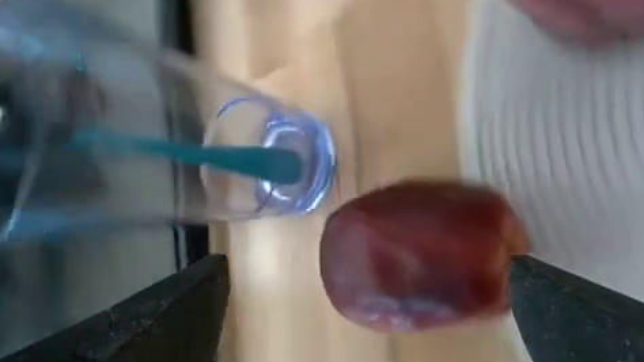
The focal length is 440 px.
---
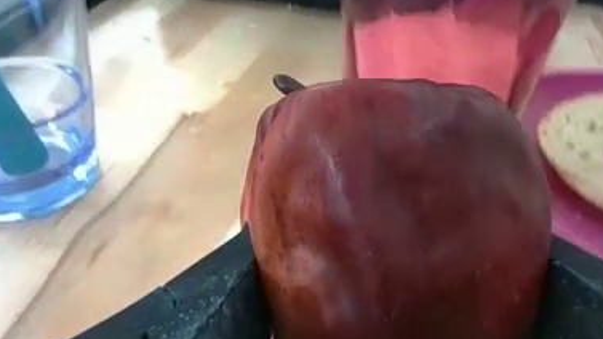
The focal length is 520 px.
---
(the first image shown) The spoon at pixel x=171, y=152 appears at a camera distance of 16.1 centimetres.
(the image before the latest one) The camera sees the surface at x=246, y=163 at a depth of 19.2 centimetres.
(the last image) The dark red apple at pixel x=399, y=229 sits 7.5 centimetres from the camera.
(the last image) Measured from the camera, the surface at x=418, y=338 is 7.6 centimetres away.
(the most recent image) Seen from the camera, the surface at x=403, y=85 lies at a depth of 8.2 centimetres.
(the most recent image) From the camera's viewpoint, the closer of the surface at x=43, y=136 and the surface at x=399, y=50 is the surface at x=399, y=50.
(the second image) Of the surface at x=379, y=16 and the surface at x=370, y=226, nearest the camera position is the surface at x=370, y=226.
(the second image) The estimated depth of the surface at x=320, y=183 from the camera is 7.9 centimetres.
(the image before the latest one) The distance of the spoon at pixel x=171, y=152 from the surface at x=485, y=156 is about 12.6 centimetres.
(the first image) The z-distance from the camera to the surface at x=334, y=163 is 23.8 centimetres.
